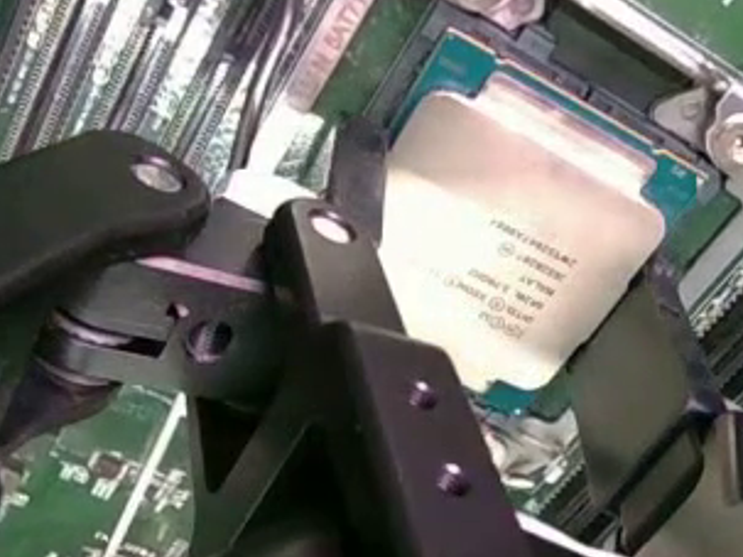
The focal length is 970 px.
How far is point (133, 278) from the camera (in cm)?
9.9
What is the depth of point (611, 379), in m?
0.15
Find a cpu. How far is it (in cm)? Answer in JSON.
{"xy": [508, 256], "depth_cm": 14.7}
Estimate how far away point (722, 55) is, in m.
0.14
